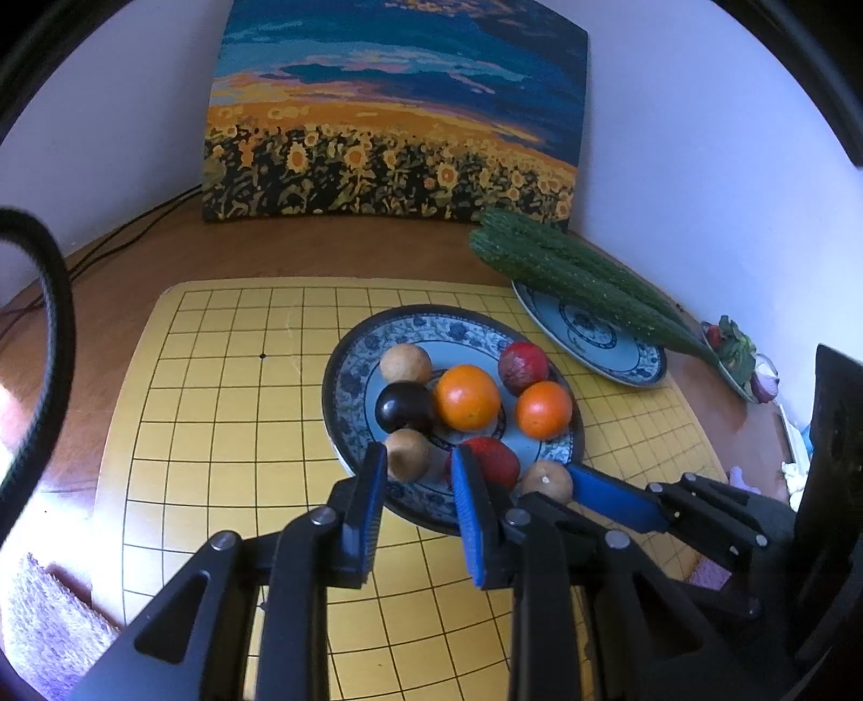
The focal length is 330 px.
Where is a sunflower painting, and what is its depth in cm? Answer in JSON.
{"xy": [394, 114], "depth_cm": 28.0}
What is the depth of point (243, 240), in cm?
26.1
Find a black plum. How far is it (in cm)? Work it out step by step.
Pixel: (403, 406)
Edges: (375, 408), (435, 408)
Apparent size = 435 - 375 = 60 px
Physical size ≈ 2.8 cm
Depth = focal length * physical size / apparent size = 330 * 2.8 / 60 = 15.4 cm
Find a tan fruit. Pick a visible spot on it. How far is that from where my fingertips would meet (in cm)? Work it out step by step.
Where the fingertips would meet: pixel (416, 454), depth ≈ 13.1 cm
Tan fruit: pixel (408, 454), depth ≈ 13.3 cm
Ahead = object depth - fingertip depth = 13.3 - 13.1 = 0.2 cm
Right of the fingertips ≈ -0.4 cm
Down from the fingertips ≈ 0.1 cm
Straight-line distance = sqrt(ahead^2 + right^2 + down^2) = sqrt(0.2^2 + (-0.4)^2 + 0.1^2) = 0.5 cm
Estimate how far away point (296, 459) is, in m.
0.144
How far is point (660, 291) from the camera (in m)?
0.455
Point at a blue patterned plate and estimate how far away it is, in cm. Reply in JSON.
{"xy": [356, 367], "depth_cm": 17.8}
